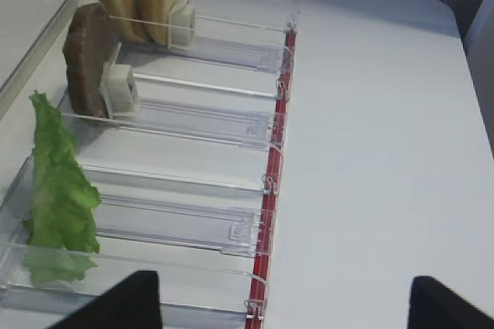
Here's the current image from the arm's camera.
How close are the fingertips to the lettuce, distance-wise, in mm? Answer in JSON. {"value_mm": 182}
